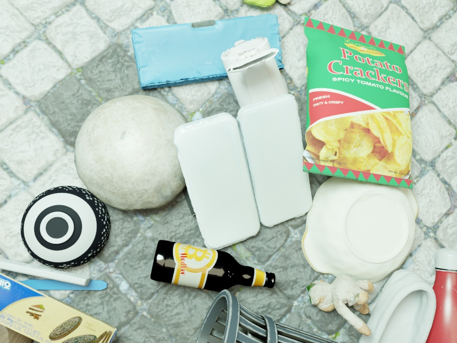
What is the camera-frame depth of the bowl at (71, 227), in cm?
61.4
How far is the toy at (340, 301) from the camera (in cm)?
67.0
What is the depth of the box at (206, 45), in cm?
68.1
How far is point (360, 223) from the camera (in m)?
0.665
